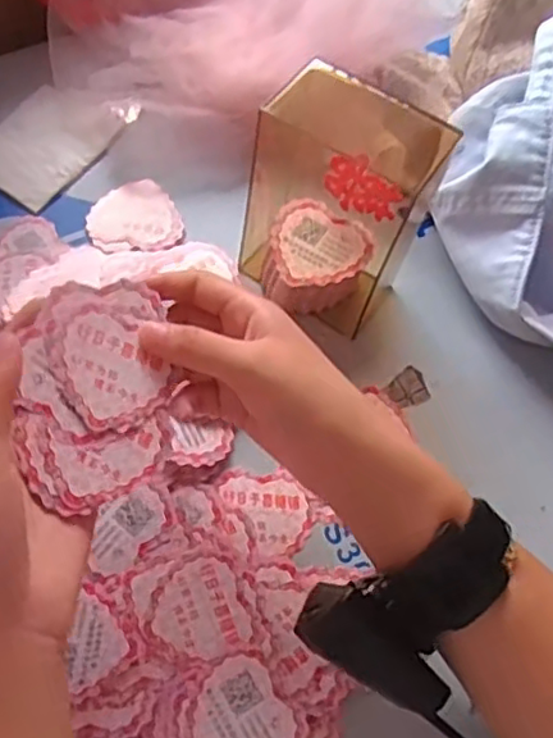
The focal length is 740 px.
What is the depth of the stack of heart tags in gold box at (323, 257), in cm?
46.1
